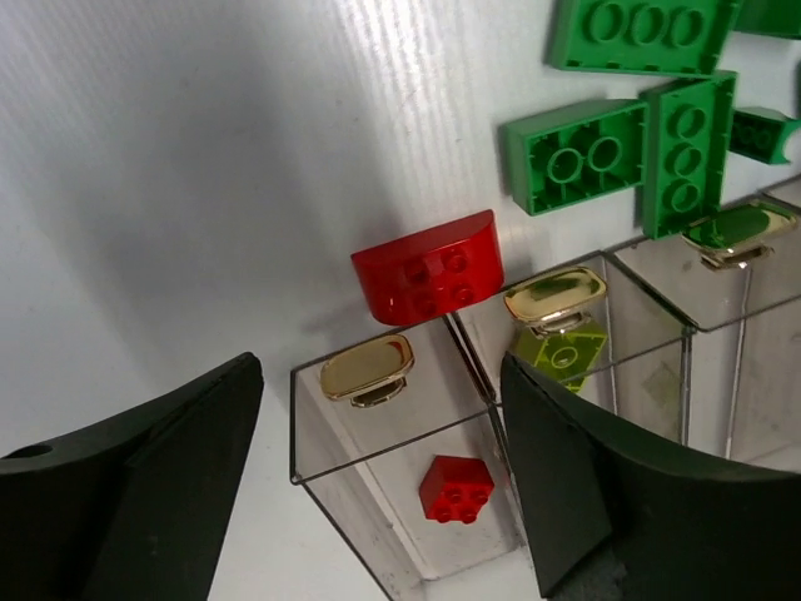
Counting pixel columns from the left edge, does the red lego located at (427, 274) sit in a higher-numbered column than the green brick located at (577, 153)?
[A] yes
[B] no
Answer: [B]
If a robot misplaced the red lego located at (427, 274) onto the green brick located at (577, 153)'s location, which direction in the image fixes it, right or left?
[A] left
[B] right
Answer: [A]
